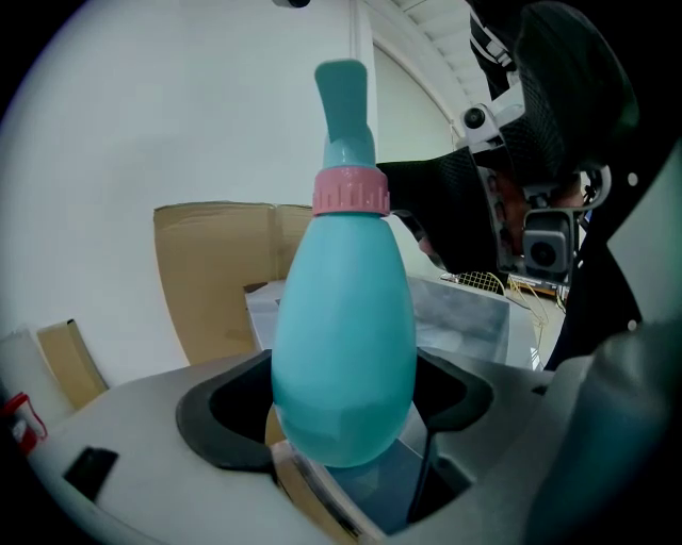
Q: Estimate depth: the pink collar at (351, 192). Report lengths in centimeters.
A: 7 cm.
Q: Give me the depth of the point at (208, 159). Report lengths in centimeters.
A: 28 cm.
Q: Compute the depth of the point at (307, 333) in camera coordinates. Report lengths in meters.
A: 0.07 m.
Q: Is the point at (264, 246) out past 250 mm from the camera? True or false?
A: True.
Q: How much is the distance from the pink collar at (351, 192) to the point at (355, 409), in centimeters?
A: 10 cm.
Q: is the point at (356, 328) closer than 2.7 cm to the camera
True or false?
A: False.
